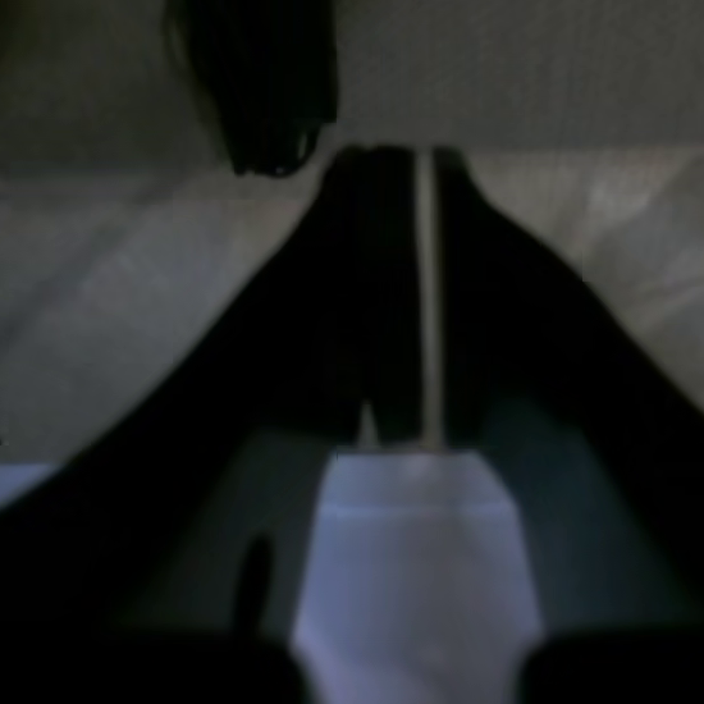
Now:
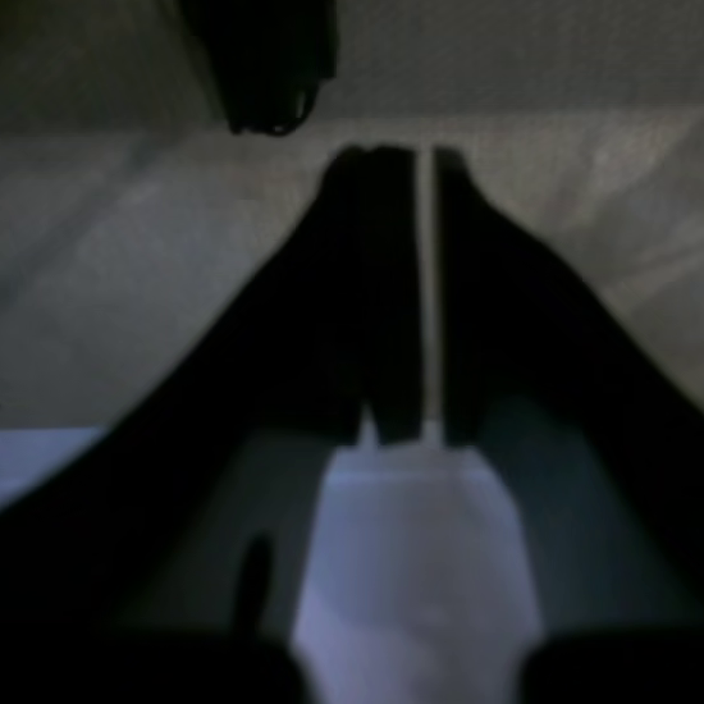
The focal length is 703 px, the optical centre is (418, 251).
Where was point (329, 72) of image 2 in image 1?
[331, 116]
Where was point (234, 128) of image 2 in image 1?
[238, 170]
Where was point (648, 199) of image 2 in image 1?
[642, 235]
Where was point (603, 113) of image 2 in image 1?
[597, 153]
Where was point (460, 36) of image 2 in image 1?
[457, 81]
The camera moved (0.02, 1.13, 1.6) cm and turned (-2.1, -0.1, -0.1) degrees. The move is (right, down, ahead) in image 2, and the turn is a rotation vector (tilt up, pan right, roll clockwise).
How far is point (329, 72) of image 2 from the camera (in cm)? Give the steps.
Match in image 1: (331, 116)
Lens distortion: small
Corrected for the turn = (331, 116) rotated by (2.1, 0.1, 0.1) degrees = (332, 89)
Disparity in y = 89 − 72 = 17 px
Pixels from centre = 89 − 251 = -162 px
Depth = (focal length × move down − pixels from centre × move ahead) / disparity = (703 × 1.13 − (-162) × 1.6) / 17 = (794.39 − (-259.2)) / 17 = 1053.59 / 17 = 62.0 cm
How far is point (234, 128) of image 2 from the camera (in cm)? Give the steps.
Match in image 1: (238, 170)
Lens distortion: small
Corrected for the turn = (238, 170) rotated by (2.1, 0.1, 0.1) degrees = (239, 143)
Disparity in y = 143 − 128 = 15 px
Pixels from centre = 143 − 251 = -108 px
Depth = (focal length × move down − pixels from centre × move ahead) / disparity = (703 × 1.13 − (-108) × 1.6) / 15 = (794.39 − (-172.8)) / 15 = 967.19 / 15 = 64.5 cm
